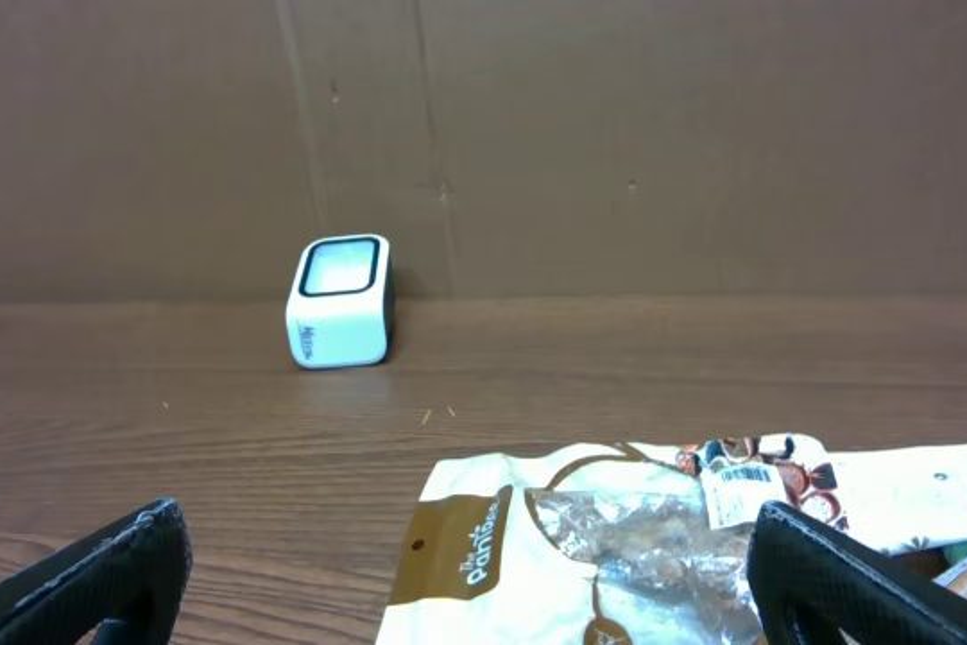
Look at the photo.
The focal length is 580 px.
the printed barcode at (751,473) horizontal side vs hand	Right
the printed barcode at (751,473) approach depth from the jaw tips	173 mm
